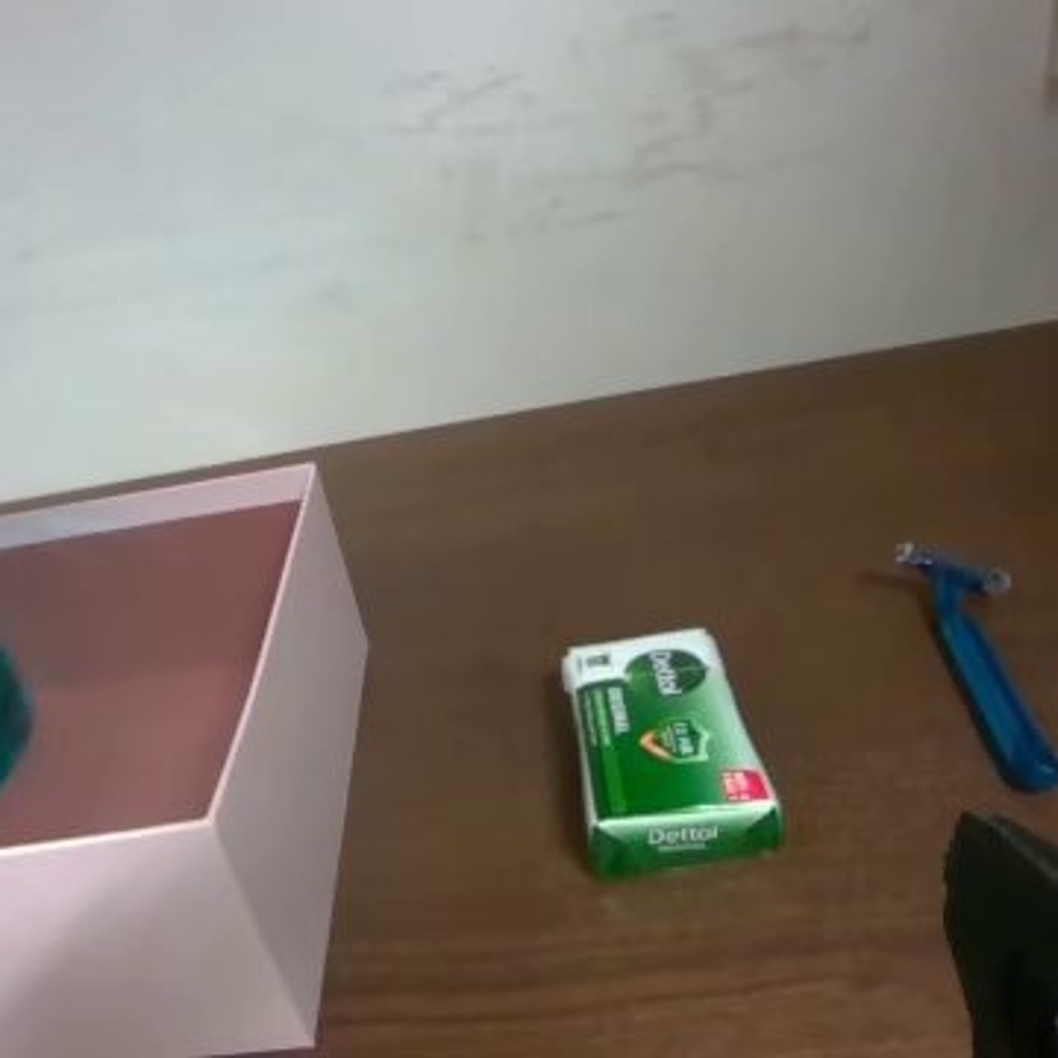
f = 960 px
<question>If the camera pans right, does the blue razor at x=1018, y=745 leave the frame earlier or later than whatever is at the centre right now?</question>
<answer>Later.</answer>
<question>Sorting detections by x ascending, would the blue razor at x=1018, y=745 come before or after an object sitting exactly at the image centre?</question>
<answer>After.</answer>
